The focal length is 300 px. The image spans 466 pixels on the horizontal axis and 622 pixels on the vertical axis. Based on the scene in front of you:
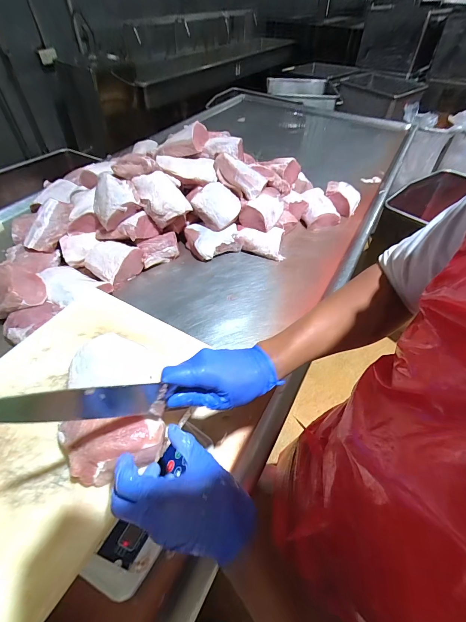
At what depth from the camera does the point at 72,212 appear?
872 mm

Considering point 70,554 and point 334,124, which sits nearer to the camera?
point 70,554

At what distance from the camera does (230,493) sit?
29.5 centimetres

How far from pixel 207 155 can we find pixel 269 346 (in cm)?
83.1

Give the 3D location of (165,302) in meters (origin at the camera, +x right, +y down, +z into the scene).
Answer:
(-0.180, -0.021, 0.782)

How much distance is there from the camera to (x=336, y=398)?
151.3 cm

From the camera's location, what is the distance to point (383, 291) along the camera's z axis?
0.375 meters

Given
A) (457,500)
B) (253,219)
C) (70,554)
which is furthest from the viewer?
(253,219)

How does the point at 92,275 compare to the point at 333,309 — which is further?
the point at 92,275

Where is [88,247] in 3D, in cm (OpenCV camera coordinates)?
(-42.3, -18.5, 86.3)

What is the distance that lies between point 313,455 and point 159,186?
762 millimetres

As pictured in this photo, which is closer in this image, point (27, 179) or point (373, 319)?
point (373, 319)

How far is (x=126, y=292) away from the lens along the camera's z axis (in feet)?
2.602

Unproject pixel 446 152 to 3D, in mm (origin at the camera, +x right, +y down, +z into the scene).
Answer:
(1303, -965, 1806)

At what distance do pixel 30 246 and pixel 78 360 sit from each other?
2.032ft

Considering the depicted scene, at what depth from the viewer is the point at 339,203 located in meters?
1.049

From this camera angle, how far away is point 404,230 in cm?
143.9

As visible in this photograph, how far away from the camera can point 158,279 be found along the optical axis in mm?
845

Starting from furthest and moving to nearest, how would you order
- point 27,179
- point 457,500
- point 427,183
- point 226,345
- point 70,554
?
point 27,179 → point 427,183 → point 226,345 → point 70,554 → point 457,500

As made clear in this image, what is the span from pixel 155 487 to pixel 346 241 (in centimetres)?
95.2

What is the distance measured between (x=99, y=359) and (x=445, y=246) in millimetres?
422

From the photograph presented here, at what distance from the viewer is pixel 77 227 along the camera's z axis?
33.84 inches

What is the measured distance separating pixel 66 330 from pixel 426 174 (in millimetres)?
2177
